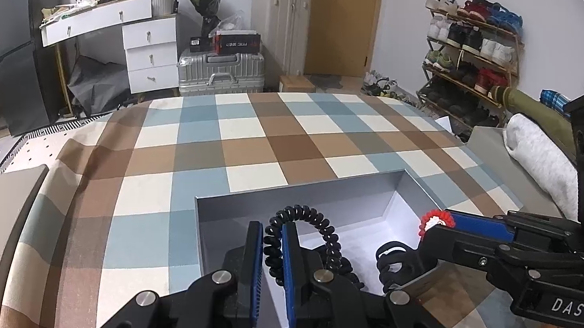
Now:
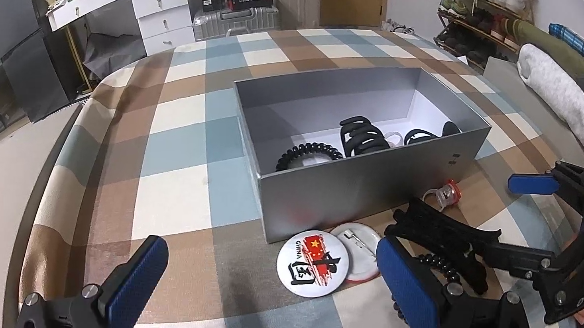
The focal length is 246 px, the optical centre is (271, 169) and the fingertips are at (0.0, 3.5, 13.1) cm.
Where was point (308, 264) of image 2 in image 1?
out of view
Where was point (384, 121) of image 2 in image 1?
[358, 222]
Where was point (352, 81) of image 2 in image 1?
[329, 191]
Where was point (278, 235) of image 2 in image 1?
out of view
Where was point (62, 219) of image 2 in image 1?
[28, 302]
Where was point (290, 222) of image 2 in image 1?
out of view
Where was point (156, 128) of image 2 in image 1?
[120, 210]
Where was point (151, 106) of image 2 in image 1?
[118, 178]
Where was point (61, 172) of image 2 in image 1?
[26, 251]
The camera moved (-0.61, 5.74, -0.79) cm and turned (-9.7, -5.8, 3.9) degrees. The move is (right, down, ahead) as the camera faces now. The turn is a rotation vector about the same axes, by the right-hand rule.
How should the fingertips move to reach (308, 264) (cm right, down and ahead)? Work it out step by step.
Match in image 1: out of view, so can't triangulate
Depth ≈ 13.3 cm
Right of the camera ≈ 2.1 cm
Down from the camera ≈ 5.5 cm
From the fingertips = (right, down, depth) - fingertips = (2.1, 5.5, 13.3) - (0.0, 3.5, 13.1) = (2.1, 2.0, 0.2) cm
Between the fingers? no
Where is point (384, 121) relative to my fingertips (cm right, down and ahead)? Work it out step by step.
Match in image 1: (358, 222)
Lens distortion: too large to triangulate
Depth ≈ 22.9 cm
Right of the camera ≈ 11.5 cm
Down from the camera ≈ -5.0 cm
From the fingertips = (right, down, depth) - fingertips = (11.5, -5.0, 22.9) - (0.0, 3.5, 13.1) = (11.5, -8.5, 9.8) cm
Between the fingers? no
